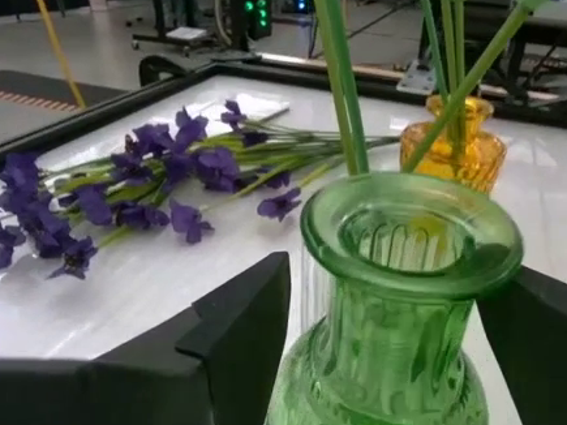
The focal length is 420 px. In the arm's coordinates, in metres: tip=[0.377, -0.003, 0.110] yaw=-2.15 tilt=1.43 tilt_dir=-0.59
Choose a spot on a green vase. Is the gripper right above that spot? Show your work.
Green vase: pixel (399, 307)
Where the gripper would land: (383, 277)
Gap right in the picture ≈ -0.001 m
Gap up in the picture ≈ -0.024 m
Picture right, in the arm's axes = (cos(yaw), sin(yaw)) = (cos(-2.15), sin(-2.15)) = (-0.547, -0.837)
Picture up, in the arm's axes = (-sin(yaw), cos(yaw)) = (0.837, -0.547)
Move = gap right × picture right + gap up × picture up = -0.001 × (-0.547, -0.837) + (-0.024) × (0.837, -0.547) = (-0.020, 0.014) m
New position = tip + move = (0.377, -0.003) + (-0.020, 0.014) = (0.357, 0.011) m
Distance to move = √((-0.020)² + 0.014²) = 0.024 m
Lined up (within 0.02 m)? 0.024 ≥ 0.02, so no
